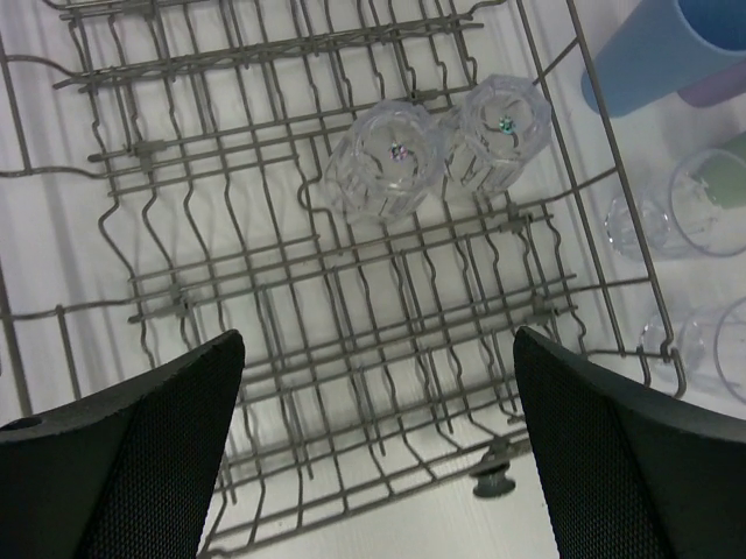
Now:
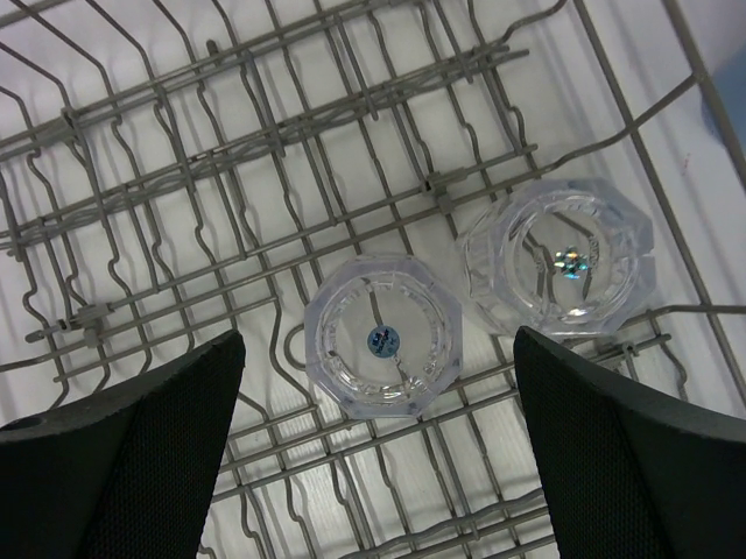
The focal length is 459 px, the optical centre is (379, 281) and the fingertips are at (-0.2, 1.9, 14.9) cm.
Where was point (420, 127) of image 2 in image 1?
[409, 59]
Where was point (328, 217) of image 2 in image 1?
[340, 106]
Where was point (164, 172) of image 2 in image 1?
[219, 54]
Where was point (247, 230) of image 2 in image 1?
[281, 104]
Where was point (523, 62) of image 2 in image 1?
[479, 31]
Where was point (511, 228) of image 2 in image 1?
[472, 104]
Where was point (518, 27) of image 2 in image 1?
[478, 7]
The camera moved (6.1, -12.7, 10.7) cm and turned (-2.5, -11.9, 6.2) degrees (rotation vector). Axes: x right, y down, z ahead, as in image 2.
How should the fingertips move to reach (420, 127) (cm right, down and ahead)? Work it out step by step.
In image 1: (409, 59)
Lens distortion: small
Corrected for the turn = (409, 59) rotated by (2.5, 11.9, -6.2) degrees = (482, 19)
Shift in y = 19 - 127 = -108 px
Pixels from centre = 19 - 281 = -262 px
Depth = (focal length · move down - pixels from centre · move ahead) / shift = (459 · (-12.7) - (-262) · 10.7) / (-108) = (-5829.3 - (-2803.4)) / (-108) = -3025.9 / (-108) = 28.0 cm
Right of the camera = (x - centre x) · depth / focal length = (420 - 379) · 28.0 / 459 = 2.5 cm
Down from the camera = (y - centre y) · depth / focal length = (127 - 281) · 28.0 / 459 = -9.4 cm
Offset = (right, down, depth) - fingertips = (2.5, -9.4, 28.0) - (-0.2, 1.9, 14.9) = (2.7, -11.3, 13.1) cm
Between the fingers? no
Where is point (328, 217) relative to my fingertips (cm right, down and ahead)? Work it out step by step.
In image 1: (340, 106)
Lens distortion: small
Corrected for the turn = (340, 106) rotated by (2.5, 11.9, -6.2) degrees = (415, 83)
Shift in y = 83 - 217 = -134 px
Pixels from centre = 83 - 281 = -198 px
Depth = (focal length · move down - pixels from centre · move ahead) / shift = (459 · (-12.7) - (-198) · 10.7) / (-134) = (-5829.3 - (-2118.6)) / (-134) = -3710.7 / (-134) = 27.7 cm
Right of the camera = (x - centre x) · depth / focal length = (328 - 379) · 27.7 / 459 = -3.1 cm
Down from the camera = (y - centre y) · depth / focal length = (217 - 281) · 27.7 / 459 = -3.9 cm
Offset = (right, down, depth) - fingertips = (-3.1, -3.9, 27.7) - (-0.2, 1.9, 14.9) = (-2.9, -5.8, 12.8) cm
Between the fingers? no
